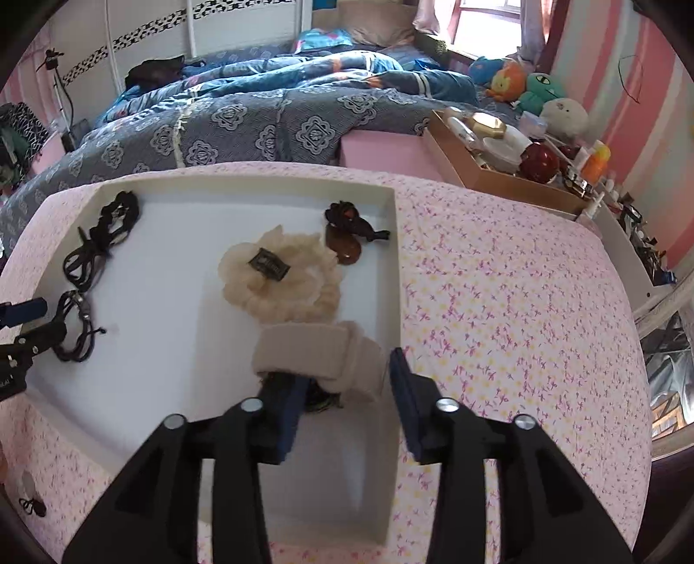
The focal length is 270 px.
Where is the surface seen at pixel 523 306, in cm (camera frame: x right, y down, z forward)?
(14.9, 1.8, 19.1)

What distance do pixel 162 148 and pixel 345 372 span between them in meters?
0.656

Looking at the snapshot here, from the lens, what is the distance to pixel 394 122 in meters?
0.486

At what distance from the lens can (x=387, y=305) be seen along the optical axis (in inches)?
6.66

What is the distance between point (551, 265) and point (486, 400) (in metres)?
0.170

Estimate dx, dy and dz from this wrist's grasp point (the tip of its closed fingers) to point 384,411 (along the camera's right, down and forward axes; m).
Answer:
(0.019, 0.032, 0.005)

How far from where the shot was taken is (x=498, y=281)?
20.2cm

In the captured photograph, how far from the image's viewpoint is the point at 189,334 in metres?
0.154

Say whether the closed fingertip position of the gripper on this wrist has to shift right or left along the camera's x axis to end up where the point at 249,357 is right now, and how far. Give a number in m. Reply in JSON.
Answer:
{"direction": "left", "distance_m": 0.062}

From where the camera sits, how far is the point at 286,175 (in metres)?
0.200

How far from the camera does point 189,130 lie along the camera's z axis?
436 mm

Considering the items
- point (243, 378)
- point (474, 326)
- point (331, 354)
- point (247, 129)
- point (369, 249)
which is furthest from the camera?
point (247, 129)

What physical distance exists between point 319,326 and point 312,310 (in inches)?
1.93

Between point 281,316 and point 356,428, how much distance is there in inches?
3.05

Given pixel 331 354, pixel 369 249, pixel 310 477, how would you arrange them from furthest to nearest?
pixel 369 249
pixel 310 477
pixel 331 354

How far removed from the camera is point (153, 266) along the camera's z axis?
17.9 centimetres

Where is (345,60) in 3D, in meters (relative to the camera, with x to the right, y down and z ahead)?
(-0.011, -0.944, 0.825)

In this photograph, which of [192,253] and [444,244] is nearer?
[192,253]

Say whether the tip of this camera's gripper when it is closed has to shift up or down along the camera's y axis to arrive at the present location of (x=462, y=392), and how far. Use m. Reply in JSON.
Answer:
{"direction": "down", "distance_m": 0.033}

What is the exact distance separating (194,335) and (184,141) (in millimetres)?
532

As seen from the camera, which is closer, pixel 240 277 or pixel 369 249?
pixel 240 277

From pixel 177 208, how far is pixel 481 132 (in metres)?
0.462

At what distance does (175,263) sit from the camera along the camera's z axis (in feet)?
0.599

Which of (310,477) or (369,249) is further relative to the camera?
(369,249)

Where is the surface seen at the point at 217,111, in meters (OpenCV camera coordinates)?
(-0.279, -0.372, 0.433)

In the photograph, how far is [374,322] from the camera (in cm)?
17.2

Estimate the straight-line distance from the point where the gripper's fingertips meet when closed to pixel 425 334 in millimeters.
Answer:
67
